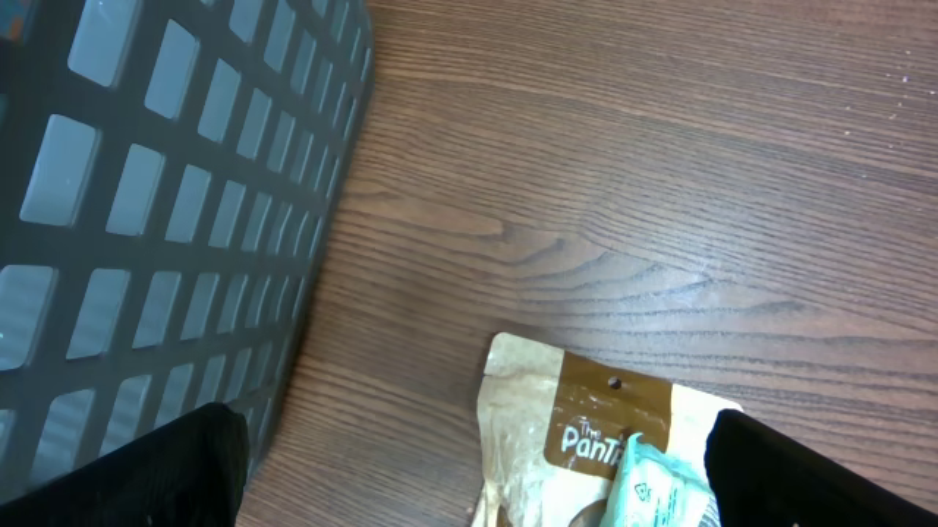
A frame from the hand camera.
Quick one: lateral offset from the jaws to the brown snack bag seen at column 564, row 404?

right 0.054 meters

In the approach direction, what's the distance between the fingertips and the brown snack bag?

0.138 meters

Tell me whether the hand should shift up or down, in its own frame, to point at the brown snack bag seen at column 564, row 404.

down

